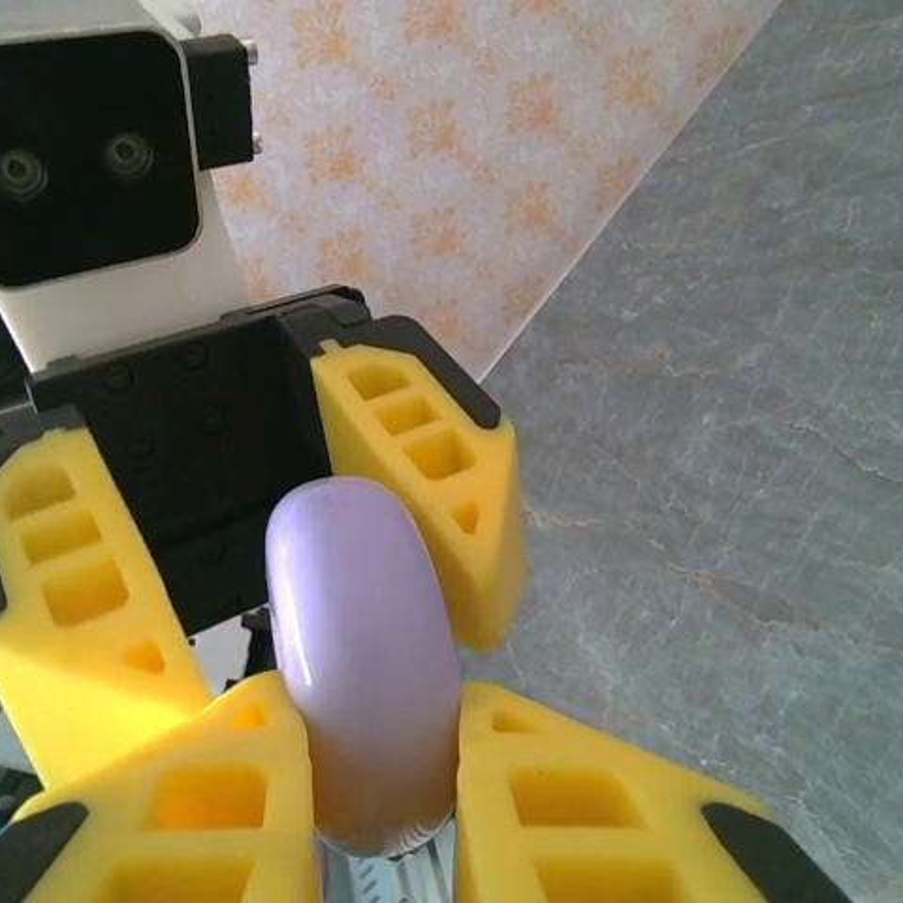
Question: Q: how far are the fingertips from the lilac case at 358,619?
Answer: 2.2 cm

